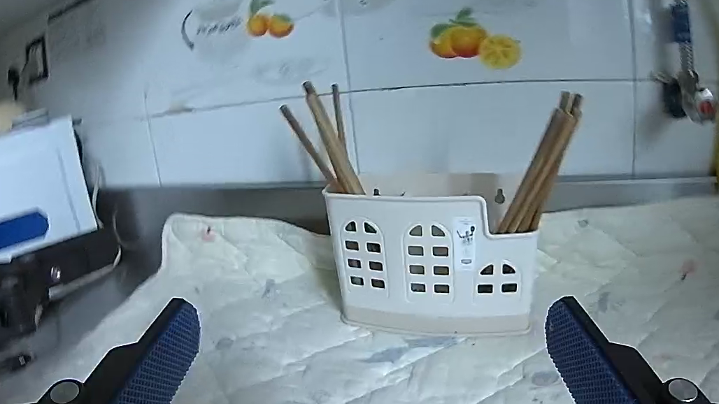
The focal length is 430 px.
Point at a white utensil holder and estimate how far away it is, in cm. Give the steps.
Pixel: (423, 262)
Edges: (335, 257), (535, 253)
Size in the image = √((535 − 335)² + (257 − 253)²) = 200 px
True size ≈ 18.6 cm
Distance = focal length × true size / size in the image = 430 × 18.6 / 200 = 40.0 cm
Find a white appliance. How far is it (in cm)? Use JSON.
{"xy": [26, 170], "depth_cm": 46.5}
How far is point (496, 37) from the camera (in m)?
0.434
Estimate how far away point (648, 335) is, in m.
0.324
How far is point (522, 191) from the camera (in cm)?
31.7
